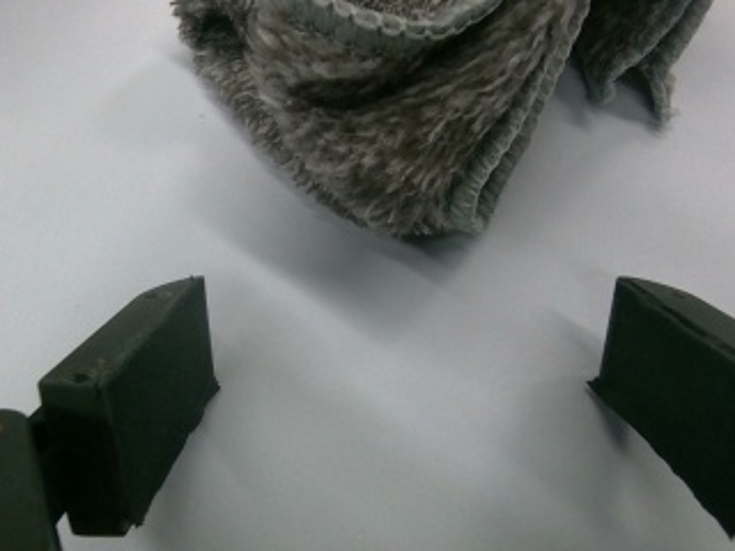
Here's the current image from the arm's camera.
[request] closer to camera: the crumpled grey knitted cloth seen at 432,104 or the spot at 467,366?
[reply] the crumpled grey knitted cloth seen at 432,104
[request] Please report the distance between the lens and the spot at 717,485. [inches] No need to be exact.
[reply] around 3 in
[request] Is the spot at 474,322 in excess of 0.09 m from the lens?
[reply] yes
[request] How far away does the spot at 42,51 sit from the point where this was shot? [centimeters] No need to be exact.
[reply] around 15 cm
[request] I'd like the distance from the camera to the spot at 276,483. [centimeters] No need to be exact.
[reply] around 10 cm
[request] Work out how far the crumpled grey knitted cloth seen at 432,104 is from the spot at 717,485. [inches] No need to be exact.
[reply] around 3 in
